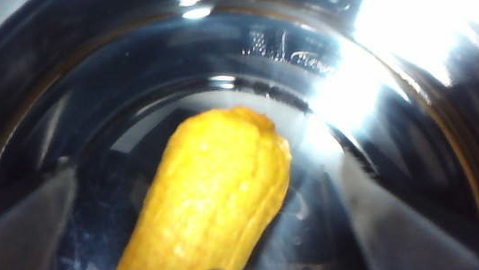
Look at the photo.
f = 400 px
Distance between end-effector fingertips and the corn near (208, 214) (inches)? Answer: 0.9 inches from the fingertips.
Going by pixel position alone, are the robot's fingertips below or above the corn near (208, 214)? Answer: The robot's fingertips appear above the corn near (208, 214) in the camera image.
